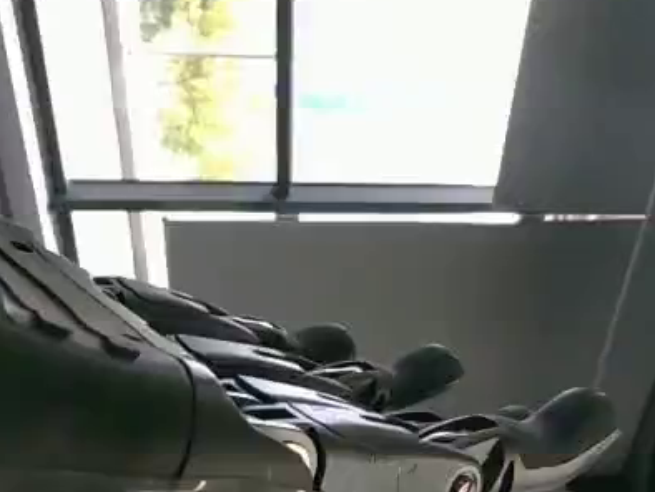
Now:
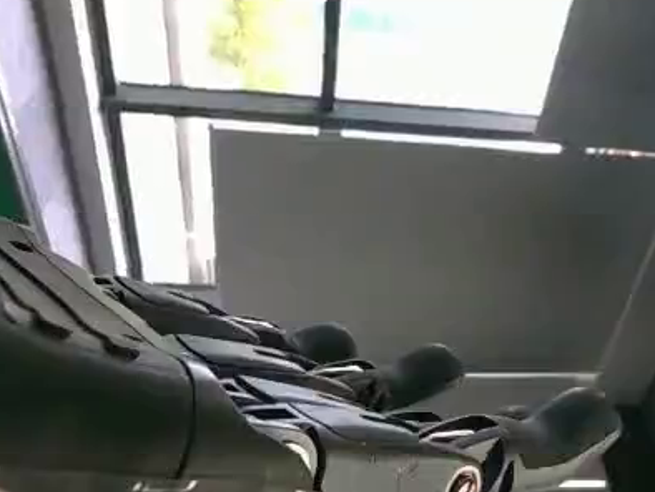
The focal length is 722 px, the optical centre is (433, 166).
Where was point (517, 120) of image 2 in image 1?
[474, 192]
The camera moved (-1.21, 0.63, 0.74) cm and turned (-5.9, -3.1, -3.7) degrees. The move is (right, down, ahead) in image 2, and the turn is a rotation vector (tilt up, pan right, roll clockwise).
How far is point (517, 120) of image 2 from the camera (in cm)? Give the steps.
Same point in image 1: (474, 192)
Lens distortion: small
Without the rotation = (474, 192) rotated by (5.9, 3.1, 3.7) degrees = (514, 121)
Disparity in x = 514 - 517 = -3 px, too small to triangulate
Depth by eye ≈ 403.2 cm
